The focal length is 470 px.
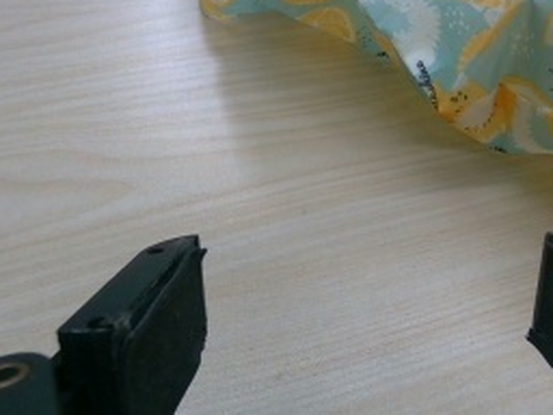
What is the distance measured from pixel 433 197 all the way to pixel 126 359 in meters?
0.162

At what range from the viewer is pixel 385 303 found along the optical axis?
16.7 centimetres

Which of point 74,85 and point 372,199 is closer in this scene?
point 372,199

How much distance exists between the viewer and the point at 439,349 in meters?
0.156

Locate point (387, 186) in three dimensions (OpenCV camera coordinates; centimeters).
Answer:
(4.9, -0.9, 20.3)

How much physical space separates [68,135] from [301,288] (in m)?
0.124

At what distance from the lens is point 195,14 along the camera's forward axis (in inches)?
11.11

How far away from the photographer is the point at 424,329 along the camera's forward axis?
0.526ft

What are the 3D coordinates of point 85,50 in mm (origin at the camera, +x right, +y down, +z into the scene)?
(-96, -79, 255)

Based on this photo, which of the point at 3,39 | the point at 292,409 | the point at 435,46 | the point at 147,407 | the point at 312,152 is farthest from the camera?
the point at 3,39

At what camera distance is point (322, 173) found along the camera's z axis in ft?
0.677

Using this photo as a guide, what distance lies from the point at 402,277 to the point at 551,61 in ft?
0.337

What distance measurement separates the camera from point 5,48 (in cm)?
25.3

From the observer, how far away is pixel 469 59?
186 mm

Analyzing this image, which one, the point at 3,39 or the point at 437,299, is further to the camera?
the point at 3,39

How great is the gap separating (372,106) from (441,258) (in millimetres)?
93

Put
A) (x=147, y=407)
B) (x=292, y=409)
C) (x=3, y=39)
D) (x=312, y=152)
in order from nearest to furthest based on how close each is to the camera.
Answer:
(x=147, y=407)
(x=292, y=409)
(x=312, y=152)
(x=3, y=39)

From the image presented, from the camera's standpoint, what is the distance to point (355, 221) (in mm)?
190

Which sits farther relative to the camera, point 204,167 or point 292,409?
point 204,167

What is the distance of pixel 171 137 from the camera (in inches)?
8.56

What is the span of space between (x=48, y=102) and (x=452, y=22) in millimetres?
182

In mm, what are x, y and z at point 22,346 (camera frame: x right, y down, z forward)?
(-79, 44, 156)
